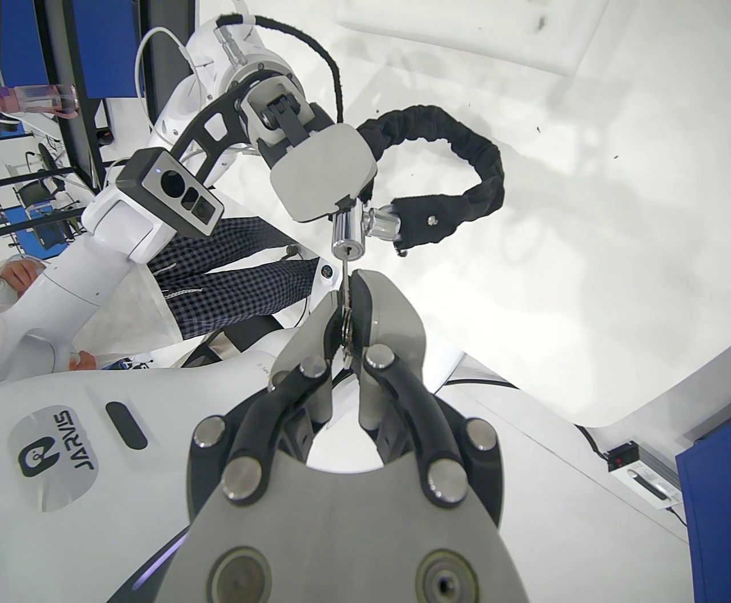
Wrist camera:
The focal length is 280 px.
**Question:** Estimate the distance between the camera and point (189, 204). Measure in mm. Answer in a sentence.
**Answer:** The distance between the camera and point (189, 204) comes out to 203 millimeters.

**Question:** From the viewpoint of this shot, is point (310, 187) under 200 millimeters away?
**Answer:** yes

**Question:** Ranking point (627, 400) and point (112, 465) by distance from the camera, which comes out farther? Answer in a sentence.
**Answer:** Comparing how far point (627, 400) and point (112, 465) are from the camera, the farther is point (627, 400).

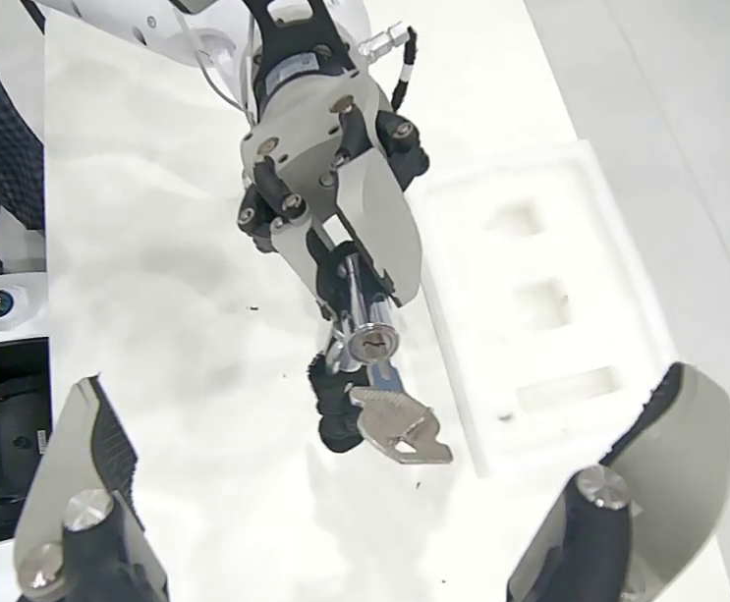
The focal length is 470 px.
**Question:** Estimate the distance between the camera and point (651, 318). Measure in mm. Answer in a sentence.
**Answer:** The distance between the camera and point (651, 318) comes out to 444 millimeters.

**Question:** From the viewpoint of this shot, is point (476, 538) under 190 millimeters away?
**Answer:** no

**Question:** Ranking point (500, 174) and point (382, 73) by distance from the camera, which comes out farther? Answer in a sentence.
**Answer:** Comparing how far point (500, 174) and point (382, 73) are from the camera, the farther is point (382, 73).

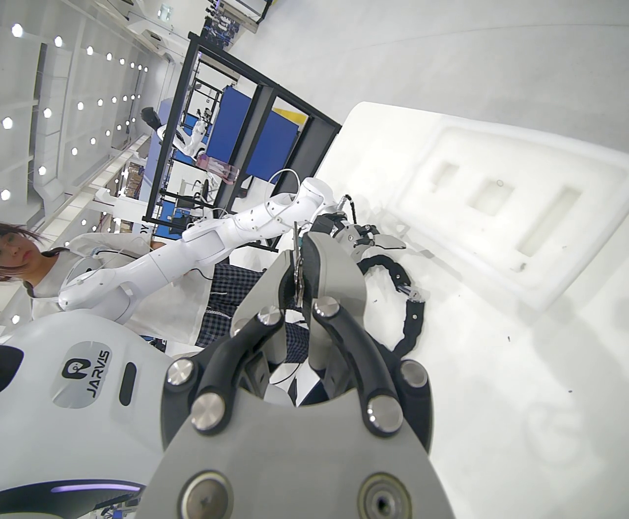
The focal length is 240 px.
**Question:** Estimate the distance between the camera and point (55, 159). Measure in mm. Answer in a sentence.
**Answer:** The distance between the camera and point (55, 159) comes out to 4226 millimeters.

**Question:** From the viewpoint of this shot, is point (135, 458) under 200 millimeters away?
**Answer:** no

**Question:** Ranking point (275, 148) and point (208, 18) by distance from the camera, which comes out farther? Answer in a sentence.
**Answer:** Comparing how far point (275, 148) and point (208, 18) are from the camera, the farther is point (208, 18).

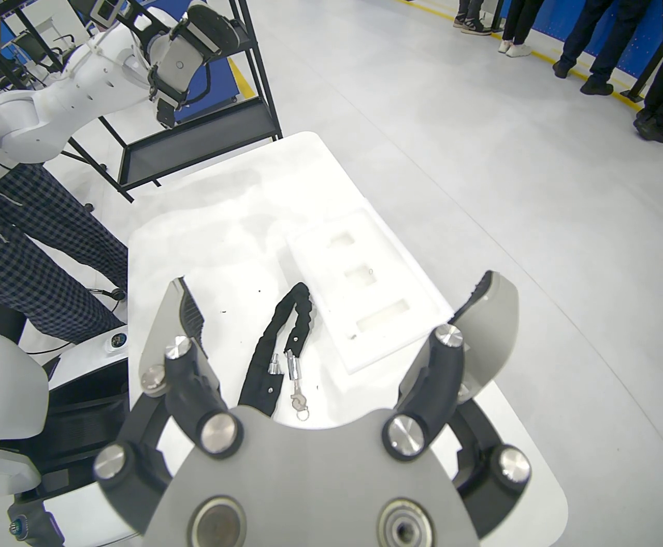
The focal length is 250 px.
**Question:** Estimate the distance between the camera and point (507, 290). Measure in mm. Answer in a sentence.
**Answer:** The distance between the camera and point (507, 290) comes out to 82 millimeters.

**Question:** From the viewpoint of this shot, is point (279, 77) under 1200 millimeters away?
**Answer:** no

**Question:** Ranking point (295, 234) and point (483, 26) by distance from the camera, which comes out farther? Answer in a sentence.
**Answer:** Comparing how far point (295, 234) and point (483, 26) are from the camera, the farther is point (483, 26).

